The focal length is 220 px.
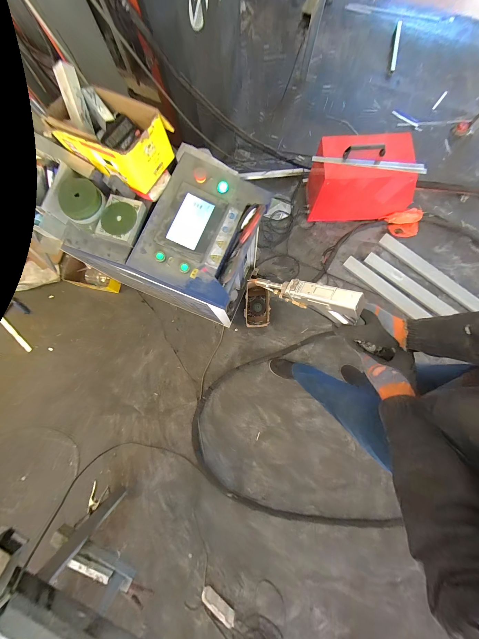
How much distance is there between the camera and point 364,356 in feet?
1.500

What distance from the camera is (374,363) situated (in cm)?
43.2

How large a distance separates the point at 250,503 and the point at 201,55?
7.330 feet

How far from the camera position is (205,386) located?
3.990 feet

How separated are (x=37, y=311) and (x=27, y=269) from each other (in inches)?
10.04

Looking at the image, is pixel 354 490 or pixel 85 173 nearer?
pixel 85 173

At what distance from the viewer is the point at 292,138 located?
1.356 metres

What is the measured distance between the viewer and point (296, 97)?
1.477 m

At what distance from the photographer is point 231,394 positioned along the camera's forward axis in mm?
1206

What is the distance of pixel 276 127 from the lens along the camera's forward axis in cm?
153.5

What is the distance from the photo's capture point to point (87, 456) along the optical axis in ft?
3.809

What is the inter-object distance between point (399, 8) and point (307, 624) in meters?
3.620

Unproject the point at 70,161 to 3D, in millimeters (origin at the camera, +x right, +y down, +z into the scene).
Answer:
(-499, -465, 634)

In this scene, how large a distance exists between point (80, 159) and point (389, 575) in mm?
2127

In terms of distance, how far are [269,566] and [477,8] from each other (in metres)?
2.783

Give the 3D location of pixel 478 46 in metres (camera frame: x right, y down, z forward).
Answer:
(1.627, -1.856, 1.462)

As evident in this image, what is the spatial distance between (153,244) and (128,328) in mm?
845

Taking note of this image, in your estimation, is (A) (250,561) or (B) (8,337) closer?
(A) (250,561)

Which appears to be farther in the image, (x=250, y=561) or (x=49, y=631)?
(x=250, y=561)

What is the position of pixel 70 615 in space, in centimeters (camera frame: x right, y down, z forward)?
(-50.1, 87.5, 63.7)

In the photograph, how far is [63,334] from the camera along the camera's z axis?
4.135ft
